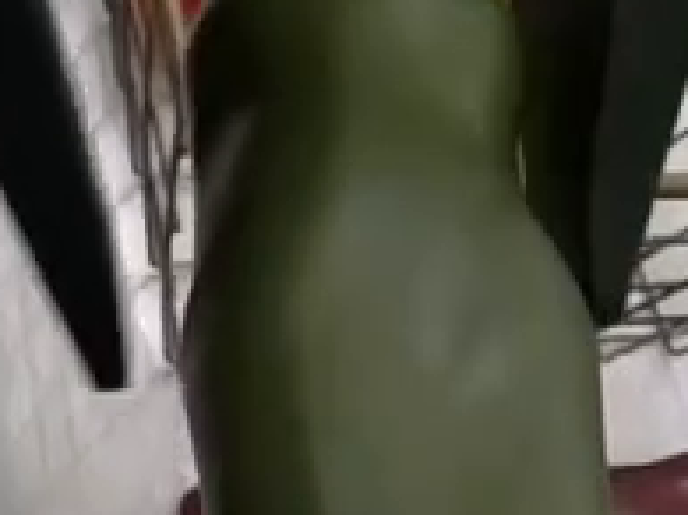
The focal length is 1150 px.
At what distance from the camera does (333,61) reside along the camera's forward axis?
9.7cm

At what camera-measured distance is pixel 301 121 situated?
0.310 ft

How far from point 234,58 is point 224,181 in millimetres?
13

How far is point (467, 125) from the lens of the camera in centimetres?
9.8

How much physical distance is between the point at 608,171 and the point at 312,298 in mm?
45

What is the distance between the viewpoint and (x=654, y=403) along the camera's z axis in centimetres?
34.2

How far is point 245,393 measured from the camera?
0.267 ft

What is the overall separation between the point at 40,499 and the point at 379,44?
0.192 meters

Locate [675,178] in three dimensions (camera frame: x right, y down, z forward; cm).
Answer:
(7.4, -1.7, 26.4)

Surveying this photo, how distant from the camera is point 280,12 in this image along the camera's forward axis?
101mm

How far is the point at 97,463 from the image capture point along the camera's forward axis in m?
0.270

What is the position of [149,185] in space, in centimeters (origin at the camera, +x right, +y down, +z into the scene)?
(-5.3, -1.9, 31.0)

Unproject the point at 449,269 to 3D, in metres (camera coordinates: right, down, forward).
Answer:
(0.008, 0.001, 0.089)

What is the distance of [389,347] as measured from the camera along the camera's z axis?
0.084m

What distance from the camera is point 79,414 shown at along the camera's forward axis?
0.902 ft
